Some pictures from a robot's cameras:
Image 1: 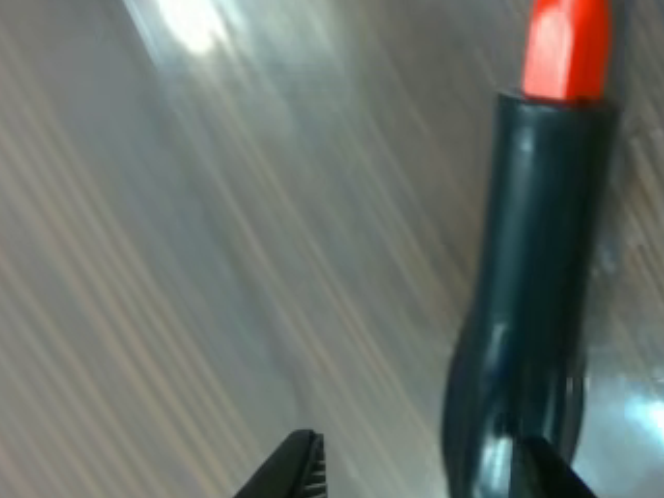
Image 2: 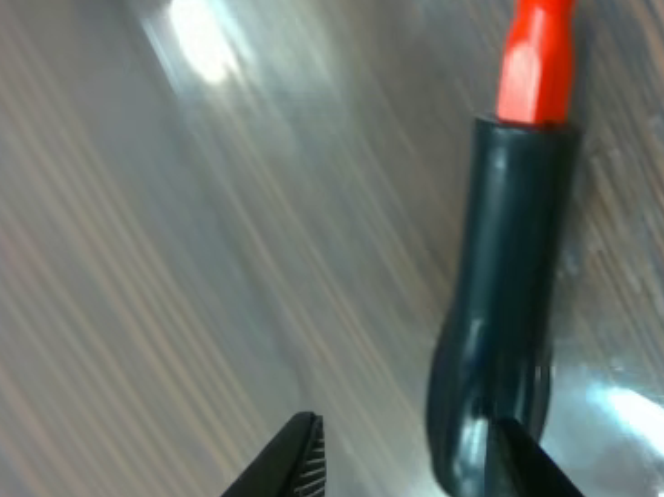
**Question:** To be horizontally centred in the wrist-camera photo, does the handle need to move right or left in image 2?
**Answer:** left

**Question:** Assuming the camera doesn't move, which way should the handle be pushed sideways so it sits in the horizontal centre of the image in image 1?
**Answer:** left

